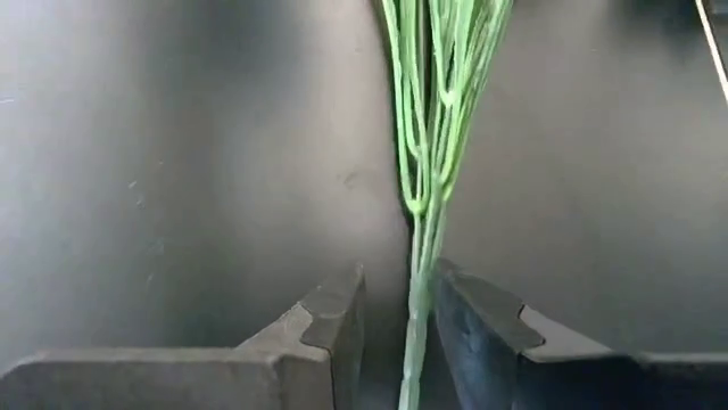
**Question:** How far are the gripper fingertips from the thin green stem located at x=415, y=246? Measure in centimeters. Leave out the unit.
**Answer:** 1.2

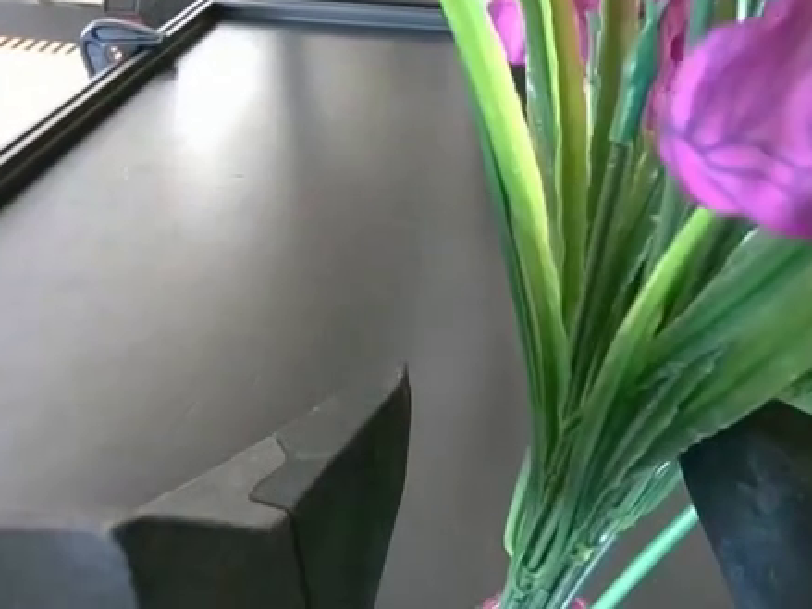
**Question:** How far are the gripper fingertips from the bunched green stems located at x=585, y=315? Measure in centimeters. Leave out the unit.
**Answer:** 2.6

